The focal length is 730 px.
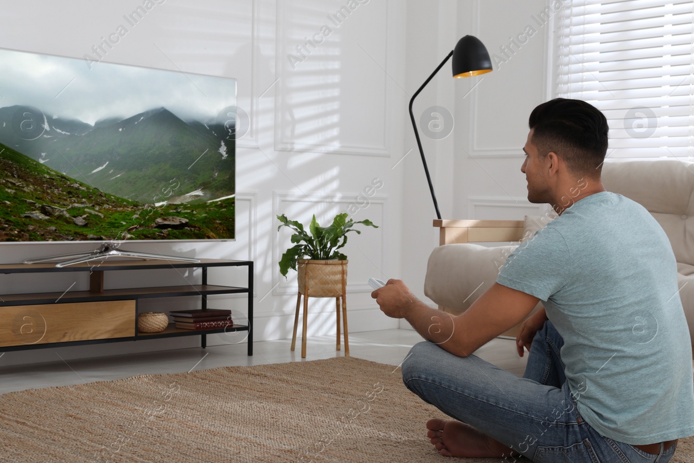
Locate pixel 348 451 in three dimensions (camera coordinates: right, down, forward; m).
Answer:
(0.00, 0.56, 1.85)

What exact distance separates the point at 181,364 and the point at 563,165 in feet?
7.03

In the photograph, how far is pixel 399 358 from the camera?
11.4ft

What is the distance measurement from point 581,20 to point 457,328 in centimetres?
315

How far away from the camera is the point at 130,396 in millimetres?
2442

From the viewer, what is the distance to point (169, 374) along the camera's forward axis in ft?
9.41

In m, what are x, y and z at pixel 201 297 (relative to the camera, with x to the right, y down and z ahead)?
(-0.73, 0.33, 3.65)

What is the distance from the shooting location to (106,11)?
3372 mm

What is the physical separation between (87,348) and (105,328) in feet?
1.33

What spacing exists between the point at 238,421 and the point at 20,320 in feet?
3.75

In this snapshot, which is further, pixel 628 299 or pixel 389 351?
pixel 389 351

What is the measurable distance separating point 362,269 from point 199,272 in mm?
1157

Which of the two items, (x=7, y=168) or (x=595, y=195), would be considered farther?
(x=7, y=168)

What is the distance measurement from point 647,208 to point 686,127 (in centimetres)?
79

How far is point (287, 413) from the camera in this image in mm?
2260

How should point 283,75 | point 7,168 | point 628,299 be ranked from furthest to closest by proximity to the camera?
point 283,75
point 7,168
point 628,299

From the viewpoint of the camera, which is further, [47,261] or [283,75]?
[283,75]

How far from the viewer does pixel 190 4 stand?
3.71 metres

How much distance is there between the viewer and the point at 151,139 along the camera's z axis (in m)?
3.34

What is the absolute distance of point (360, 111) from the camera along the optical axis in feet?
14.8

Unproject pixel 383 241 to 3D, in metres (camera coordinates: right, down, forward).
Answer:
(0.23, 0.06, 4.64)

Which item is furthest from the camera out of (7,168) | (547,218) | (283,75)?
(283,75)

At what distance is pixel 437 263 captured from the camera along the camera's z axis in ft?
10.0
